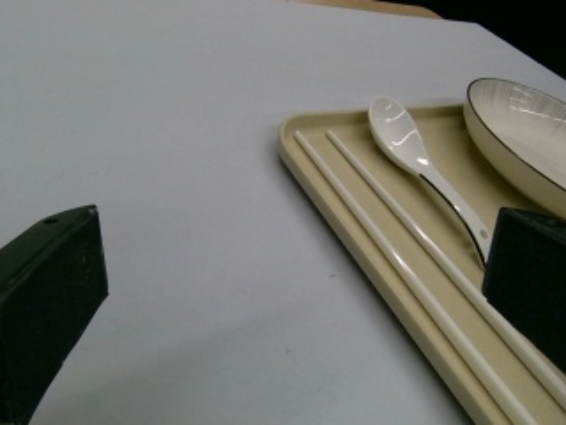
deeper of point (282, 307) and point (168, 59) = Point (168, 59).
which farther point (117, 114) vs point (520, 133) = Point (520, 133).
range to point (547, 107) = 37 centimeters.
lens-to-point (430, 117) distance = 33 centimeters.
